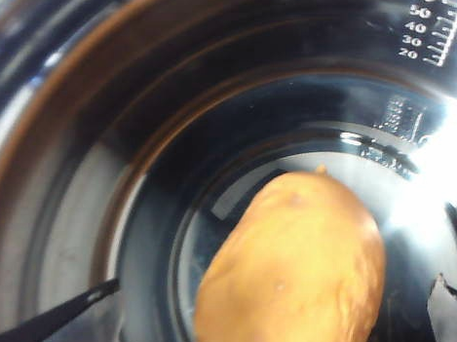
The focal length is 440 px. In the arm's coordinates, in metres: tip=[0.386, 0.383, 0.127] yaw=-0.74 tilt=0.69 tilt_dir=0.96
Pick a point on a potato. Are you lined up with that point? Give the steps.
Potato: pixel (289, 295)
Spot straight below the gripper: (277, 291)
Gap right in the picture ≈ 0.003 m
Gap up in the picture ≈ -0.001 m
Picture right, in the arm's axes = (cos(yaw), sin(yaw)) = (cos(-0.74), sin(-0.74)) = (0.738, -0.674)
Picture up, in the arm's axes = (-sin(yaw), cos(yaw)) = (0.674, 0.738)
Move = gap right · picture right + gap up · picture up = 0.003 · (0.738, -0.674) + (-0.001) · (0.674, 0.738) = (0.002, -0.003) m
Goal = tip + move = (0.386, 0.383) + (0.002, -0.003) = (0.388, 0.380) m
Length of the move = √(0.002² + (-0.003)²) = 0.004 m
Lined up (within 0.02 m)? 0.004 < 0.02, so yes
